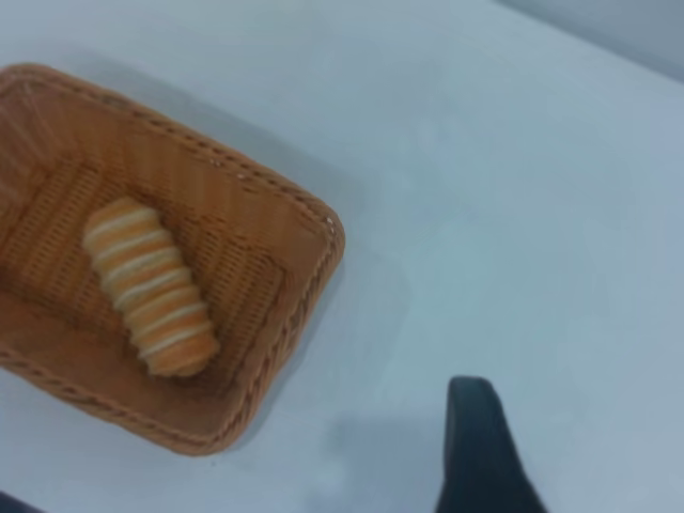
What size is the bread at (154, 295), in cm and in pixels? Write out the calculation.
Actual size: about 15.0 cm
Edges: (107, 205), (195, 373)
Apparent size = sqrt((195 - 107)^2 + (373 - 205)^2) = 190 px
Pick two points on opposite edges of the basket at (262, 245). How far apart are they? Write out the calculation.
Actual size: about 21.1 cm
Edges: (58, 396), (188, 129)
Apparent size = sqrt((188 - 58)^2 + (396 - 129)^2) = 297 px
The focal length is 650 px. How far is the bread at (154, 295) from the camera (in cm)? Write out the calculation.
Distance = focal length * actual size / apparent size = 650 * 15.0 / 190 = 51.3 cm
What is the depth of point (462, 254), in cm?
57.3
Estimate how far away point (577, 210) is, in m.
0.589
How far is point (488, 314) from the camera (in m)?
0.561
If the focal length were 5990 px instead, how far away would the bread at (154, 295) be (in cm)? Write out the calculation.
Distance = focal length * actual size / apparent size = 5990 * 15.0 / 190 = 472.9 cm
